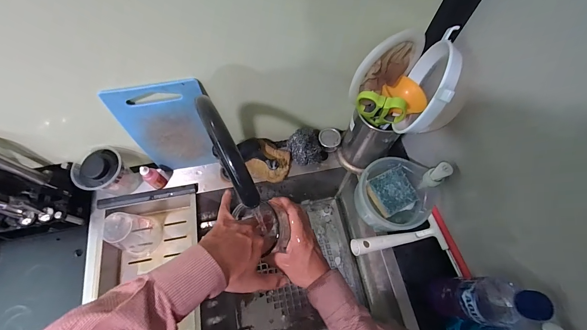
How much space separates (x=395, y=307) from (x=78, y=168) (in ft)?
2.160

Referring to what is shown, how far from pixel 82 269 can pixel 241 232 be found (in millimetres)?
382

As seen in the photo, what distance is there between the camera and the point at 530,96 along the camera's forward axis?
0.383 m

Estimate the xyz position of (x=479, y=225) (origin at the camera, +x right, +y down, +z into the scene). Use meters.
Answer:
(0.314, 0.102, 0.464)

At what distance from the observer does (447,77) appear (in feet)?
1.162

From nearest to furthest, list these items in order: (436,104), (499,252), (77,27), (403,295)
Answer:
(436,104)
(499,252)
(403,295)
(77,27)

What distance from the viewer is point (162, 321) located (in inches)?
11.11

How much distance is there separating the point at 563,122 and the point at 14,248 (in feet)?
3.073

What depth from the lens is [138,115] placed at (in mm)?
448

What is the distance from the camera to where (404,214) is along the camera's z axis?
540 mm

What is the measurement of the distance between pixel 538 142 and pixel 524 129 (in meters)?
0.030

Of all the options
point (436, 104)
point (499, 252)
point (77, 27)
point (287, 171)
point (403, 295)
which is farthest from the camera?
point (77, 27)

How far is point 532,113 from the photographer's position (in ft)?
1.232

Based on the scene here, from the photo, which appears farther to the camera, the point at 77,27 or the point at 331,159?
the point at 77,27

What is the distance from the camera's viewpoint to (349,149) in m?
0.595

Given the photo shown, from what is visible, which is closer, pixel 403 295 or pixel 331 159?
pixel 403 295

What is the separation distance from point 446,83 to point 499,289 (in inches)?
12.42

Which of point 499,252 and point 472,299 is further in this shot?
point 499,252

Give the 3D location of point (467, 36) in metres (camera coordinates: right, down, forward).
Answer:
(0.310, -0.230, 0.488)

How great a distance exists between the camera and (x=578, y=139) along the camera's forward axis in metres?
0.309

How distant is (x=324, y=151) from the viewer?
61.7 centimetres

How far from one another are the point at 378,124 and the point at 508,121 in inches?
7.47

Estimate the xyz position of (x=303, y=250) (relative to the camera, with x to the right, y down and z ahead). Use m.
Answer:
(0.016, 0.132, 0.422)
